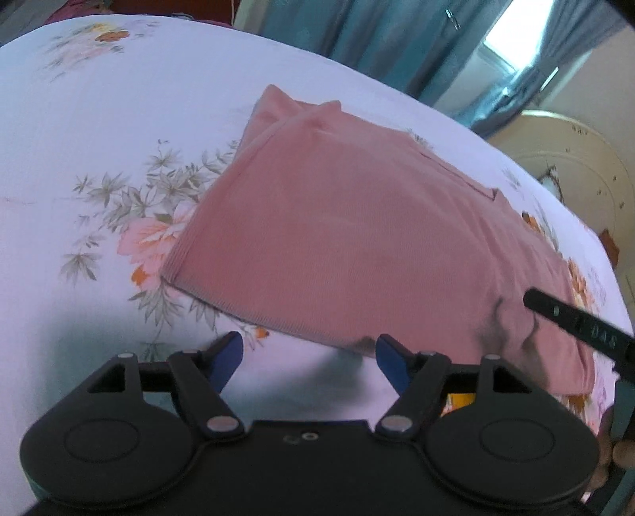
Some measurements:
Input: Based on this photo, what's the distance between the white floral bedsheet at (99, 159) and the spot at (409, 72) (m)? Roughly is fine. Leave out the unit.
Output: 1.30
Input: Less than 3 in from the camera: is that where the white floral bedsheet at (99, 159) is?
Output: no
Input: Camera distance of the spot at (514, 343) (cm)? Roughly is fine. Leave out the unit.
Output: 21
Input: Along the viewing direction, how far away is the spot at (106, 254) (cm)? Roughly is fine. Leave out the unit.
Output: 14
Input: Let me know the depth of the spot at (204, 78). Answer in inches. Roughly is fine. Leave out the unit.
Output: 11
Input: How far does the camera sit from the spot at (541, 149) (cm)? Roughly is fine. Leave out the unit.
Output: 113
